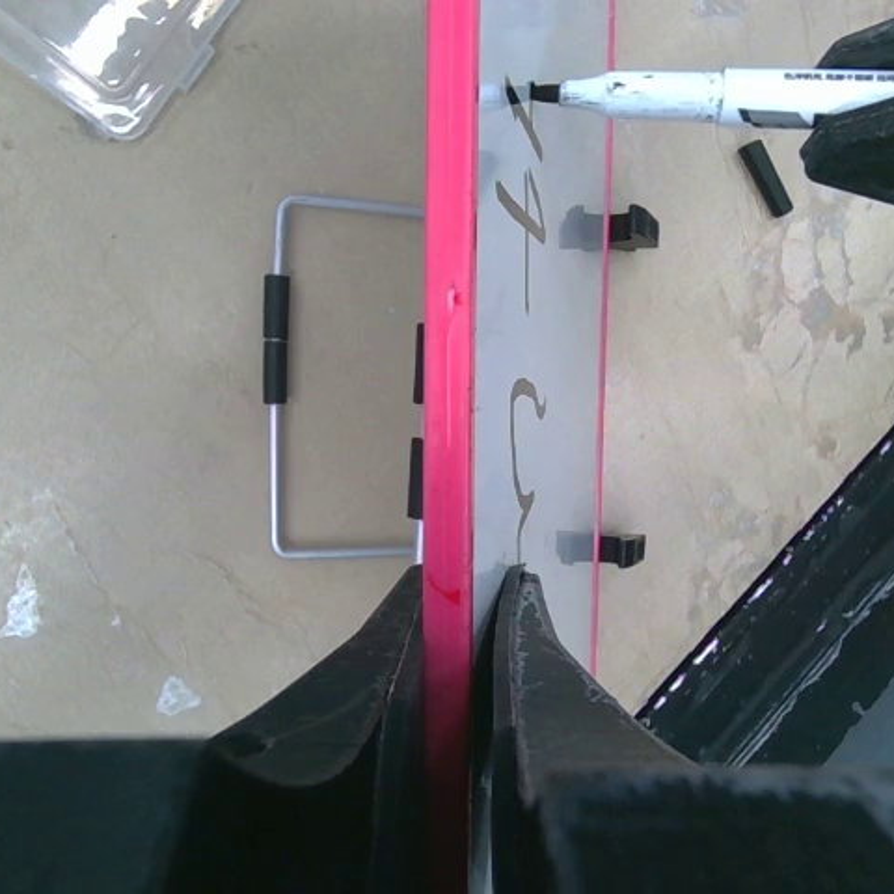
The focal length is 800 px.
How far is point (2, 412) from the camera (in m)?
0.305
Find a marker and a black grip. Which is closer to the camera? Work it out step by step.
Marker: pixel (764, 97), depth ≈ 14.0 cm
Black grip: pixel (276, 284), depth ≈ 33.1 cm
Depths: 14.0 < 33.1
Closer: marker
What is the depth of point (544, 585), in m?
0.177
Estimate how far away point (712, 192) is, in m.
0.405
